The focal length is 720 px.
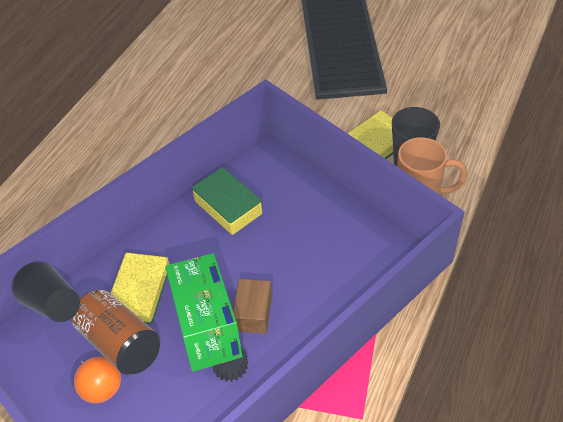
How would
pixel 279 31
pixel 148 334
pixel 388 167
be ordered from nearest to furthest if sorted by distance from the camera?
pixel 148 334, pixel 388 167, pixel 279 31

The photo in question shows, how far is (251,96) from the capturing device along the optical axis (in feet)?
3.786

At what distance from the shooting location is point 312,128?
3.718 feet

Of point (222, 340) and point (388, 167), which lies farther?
point (388, 167)

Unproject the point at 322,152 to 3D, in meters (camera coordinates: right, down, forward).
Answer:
(0.066, -0.094, 1.152)

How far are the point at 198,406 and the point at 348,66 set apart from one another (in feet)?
2.290

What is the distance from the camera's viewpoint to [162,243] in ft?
3.667

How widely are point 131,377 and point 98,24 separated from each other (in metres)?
2.085

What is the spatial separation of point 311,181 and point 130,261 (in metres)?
0.322

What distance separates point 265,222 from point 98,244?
0.847 feet

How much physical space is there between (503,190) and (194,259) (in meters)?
1.407

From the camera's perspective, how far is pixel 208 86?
134.8 cm

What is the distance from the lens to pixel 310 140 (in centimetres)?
115.8

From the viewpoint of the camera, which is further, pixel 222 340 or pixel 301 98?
pixel 301 98

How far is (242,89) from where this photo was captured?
1.338m

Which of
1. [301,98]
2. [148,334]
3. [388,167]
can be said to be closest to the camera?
[148,334]

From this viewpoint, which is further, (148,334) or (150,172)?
(150,172)

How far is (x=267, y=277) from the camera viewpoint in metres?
1.068

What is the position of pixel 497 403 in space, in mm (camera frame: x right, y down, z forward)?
(523, 465, 1732)

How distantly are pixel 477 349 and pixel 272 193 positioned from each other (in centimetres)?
91.5

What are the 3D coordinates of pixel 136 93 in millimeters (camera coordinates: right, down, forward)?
(-273, -221, 1346)

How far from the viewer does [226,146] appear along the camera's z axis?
1.183 metres

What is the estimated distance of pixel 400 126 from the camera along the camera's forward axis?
1.158 meters
